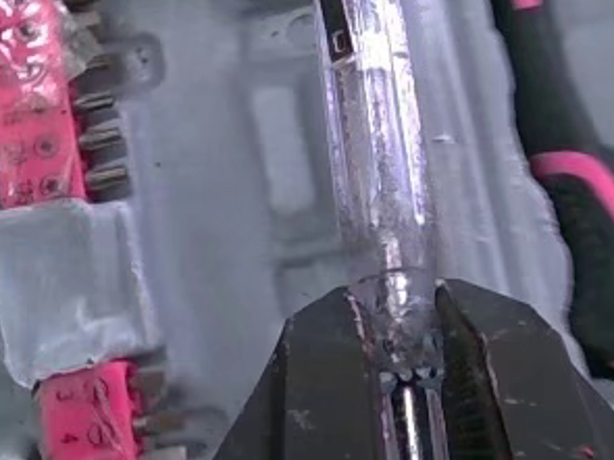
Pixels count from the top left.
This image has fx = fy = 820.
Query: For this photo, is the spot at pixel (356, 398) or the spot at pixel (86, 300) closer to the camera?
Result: The spot at pixel (356, 398).
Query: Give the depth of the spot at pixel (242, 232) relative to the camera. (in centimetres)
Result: Approx. 16.0 cm.
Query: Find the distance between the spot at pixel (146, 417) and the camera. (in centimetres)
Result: Approx. 15.0 cm.
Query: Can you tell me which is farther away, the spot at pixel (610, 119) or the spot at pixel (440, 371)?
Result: The spot at pixel (610, 119).
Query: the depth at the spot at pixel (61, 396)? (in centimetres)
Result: Approx. 14.8 cm.
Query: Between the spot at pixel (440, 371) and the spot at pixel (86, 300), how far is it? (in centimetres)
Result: Approx. 8.3 cm.
